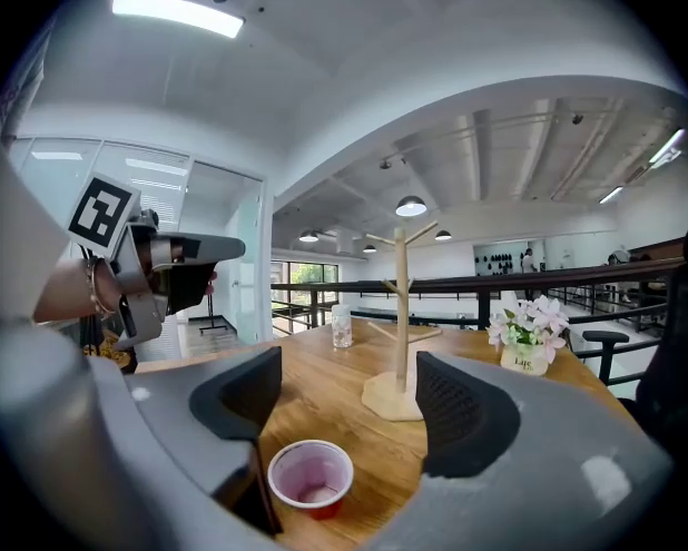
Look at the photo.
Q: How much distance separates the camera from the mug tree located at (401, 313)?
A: 29.4 cm
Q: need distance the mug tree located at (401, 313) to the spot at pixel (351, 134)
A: 156.0 cm
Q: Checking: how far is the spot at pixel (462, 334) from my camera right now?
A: 57.2 cm
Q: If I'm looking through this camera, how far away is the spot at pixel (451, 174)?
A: 341.3 cm
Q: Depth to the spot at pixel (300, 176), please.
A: 166.0 cm
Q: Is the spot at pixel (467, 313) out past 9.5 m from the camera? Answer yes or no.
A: no
